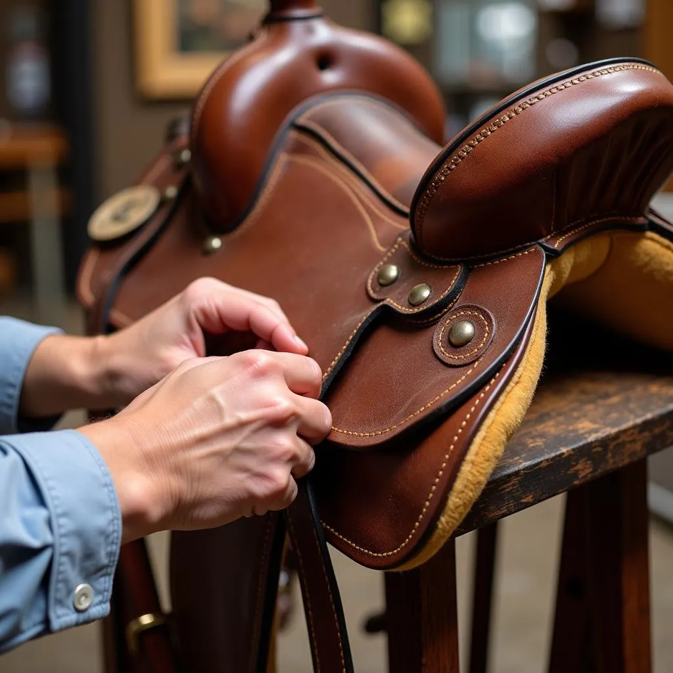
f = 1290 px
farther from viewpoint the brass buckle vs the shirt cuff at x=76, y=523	The brass buckle.
